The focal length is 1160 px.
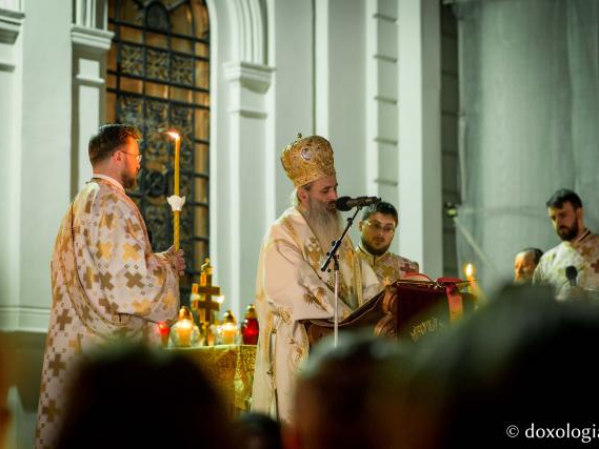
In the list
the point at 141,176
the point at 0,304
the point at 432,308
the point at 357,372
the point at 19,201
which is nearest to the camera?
the point at 0,304

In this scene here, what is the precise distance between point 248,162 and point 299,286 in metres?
4.96

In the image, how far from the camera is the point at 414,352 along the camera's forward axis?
138cm

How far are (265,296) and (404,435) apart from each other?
19.3 feet

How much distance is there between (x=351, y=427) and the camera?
1.66 meters

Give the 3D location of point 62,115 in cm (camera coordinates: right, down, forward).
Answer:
(-201, -93, 986)

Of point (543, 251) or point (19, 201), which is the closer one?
point (19, 201)

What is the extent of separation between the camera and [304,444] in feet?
5.29

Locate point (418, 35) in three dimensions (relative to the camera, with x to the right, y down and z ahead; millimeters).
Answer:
(1304, -2076, 12677)

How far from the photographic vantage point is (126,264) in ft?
21.4

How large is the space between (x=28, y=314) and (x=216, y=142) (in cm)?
322

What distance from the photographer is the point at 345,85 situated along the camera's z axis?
40.3 feet

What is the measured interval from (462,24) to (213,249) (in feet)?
13.4

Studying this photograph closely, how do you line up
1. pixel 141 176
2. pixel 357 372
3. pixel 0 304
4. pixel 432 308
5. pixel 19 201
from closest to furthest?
pixel 0 304, pixel 357 372, pixel 432 308, pixel 19 201, pixel 141 176

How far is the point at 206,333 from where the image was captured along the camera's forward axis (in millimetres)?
9265

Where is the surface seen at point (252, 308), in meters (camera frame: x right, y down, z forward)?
(-0.40, 0.72, 9.85)

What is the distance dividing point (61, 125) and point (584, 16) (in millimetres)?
5868

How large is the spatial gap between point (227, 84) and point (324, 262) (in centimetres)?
496

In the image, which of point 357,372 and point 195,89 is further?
point 195,89

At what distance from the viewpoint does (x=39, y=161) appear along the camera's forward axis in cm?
965

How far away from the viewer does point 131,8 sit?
37.5ft

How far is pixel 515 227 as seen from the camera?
41.3 ft

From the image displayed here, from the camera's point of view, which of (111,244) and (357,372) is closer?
(357,372)
